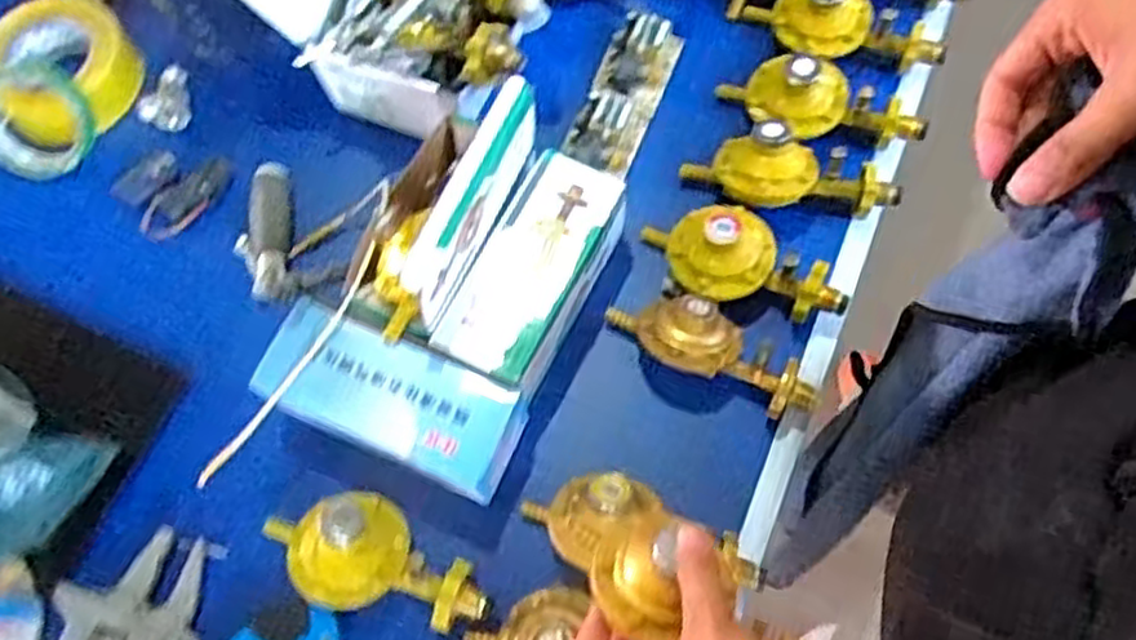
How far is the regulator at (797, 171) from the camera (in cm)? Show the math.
Edges: (679, 170), (900, 198)
True size ~ 18.0 cm
Size in the image = sqrt((900 - 679)**2 + (198 - 170)**2) = 223 px
Focal length ~ 880 px
Distance from the camera = focal length * true size / size in the image = 880 * 18.0 / 223 = 71.0 cm
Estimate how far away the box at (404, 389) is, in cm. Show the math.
Edges: (270, 341), (513, 454)
True size ~ 19.6 cm
Size in the image = sqrt((513 - 270)**2 + (454 - 341)**2) = 268 px
Distance from the camera = focal length * true size / size in the image = 880 * 19.6 / 268 = 64.4 cm
